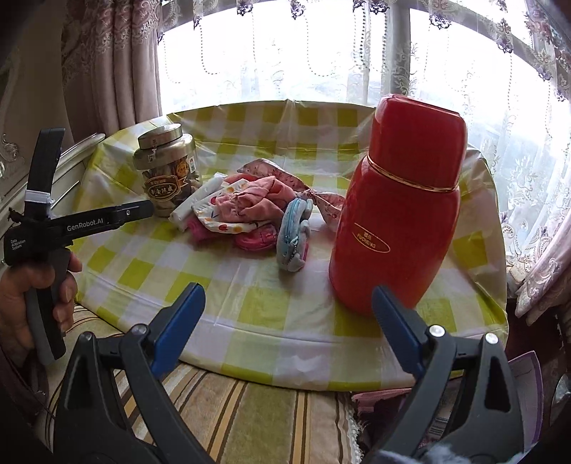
The real-world length of the cloth at x=264, y=198 comes to approximately 127 mm.
